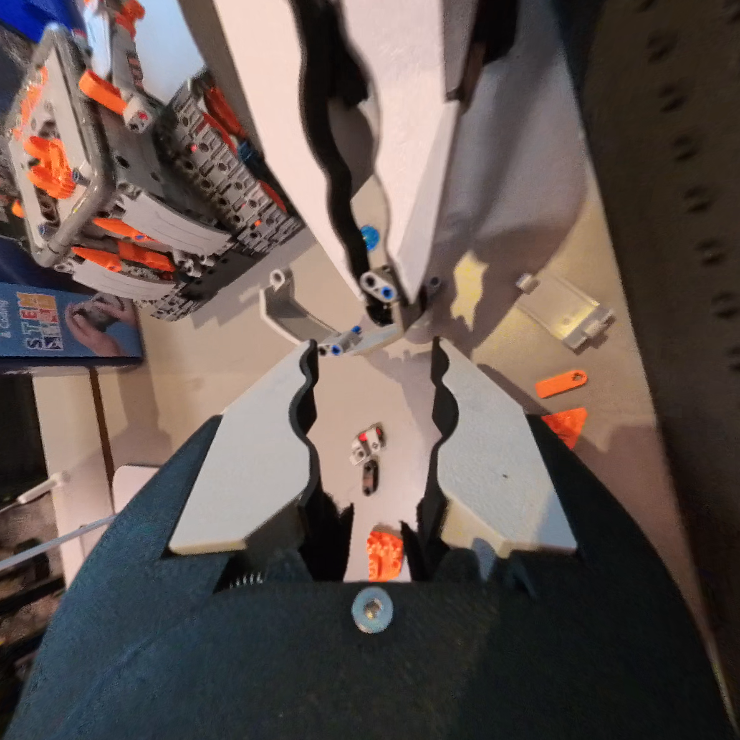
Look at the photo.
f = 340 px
### What's the camera's distance to pixel (438, 471)? Give it in meters.
0.074m

### Along the optical axis, what's the offset from pixel (627, 576) to pixel (614, 287)? Give it in meters.
0.108m

### From the camera's point of view, is pixel (579, 21) or pixel (158, 124) farther away?
Pixel (158, 124)

### Depth reading at pixel (37, 59)? Give it in meters.
0.184m

### Please verify whether the lens is less than 0.4m from pixel (644, 340). Reply YES or NO.
YES

### Find the distance between pixel (158, 124) and pixel (627, 576). Give it in meters.
0.283m

### Please give distance of pixel (37, 59) from pixel (644, 340). Give it in meters.
0.338m

